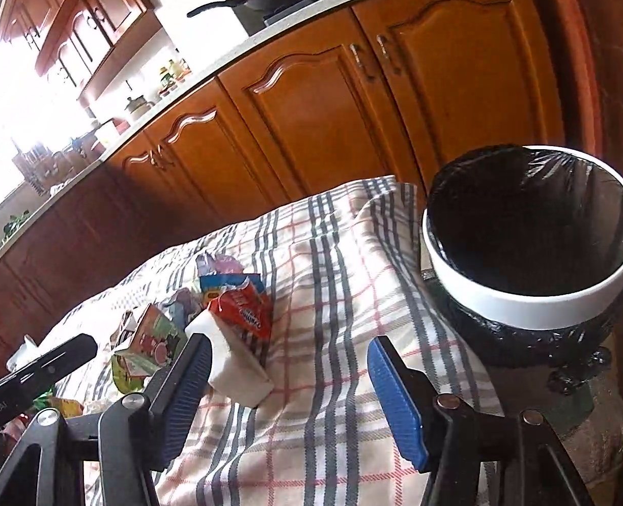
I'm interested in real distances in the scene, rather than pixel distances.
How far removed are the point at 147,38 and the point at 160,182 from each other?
0.886 meters

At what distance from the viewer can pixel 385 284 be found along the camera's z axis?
0.768 feet

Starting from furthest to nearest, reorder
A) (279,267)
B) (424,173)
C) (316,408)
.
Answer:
(424,173) > (279,267) > (316,408)

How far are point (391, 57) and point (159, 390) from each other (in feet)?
2.627

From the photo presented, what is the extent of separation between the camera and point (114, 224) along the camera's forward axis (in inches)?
53.15

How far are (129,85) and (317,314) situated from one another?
6.667 feet

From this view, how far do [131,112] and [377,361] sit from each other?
1.947 metres

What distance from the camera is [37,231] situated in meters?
1.015

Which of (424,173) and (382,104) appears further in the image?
(424,173)

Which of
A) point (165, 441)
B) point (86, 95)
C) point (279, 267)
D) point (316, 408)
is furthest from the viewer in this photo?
point (86, 95)

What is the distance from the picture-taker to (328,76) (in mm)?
728

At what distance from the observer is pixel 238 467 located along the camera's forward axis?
16.4 centimetres

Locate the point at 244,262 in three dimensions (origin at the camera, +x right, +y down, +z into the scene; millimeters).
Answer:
(-83, 12, 380)

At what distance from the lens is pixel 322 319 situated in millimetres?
252

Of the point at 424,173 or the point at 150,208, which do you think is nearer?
the point at 424,173

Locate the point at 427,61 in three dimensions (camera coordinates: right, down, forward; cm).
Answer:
(28.8, -45.6, 61.4)

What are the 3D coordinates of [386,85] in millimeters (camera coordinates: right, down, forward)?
(195, -419, 696)

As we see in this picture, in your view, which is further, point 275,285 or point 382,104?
point 382,104

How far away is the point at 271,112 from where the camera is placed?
0.861 meters

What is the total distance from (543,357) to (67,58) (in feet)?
7.261

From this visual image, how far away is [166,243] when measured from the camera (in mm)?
1537

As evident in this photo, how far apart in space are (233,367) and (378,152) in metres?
0.781

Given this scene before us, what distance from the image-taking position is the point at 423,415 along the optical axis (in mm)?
73
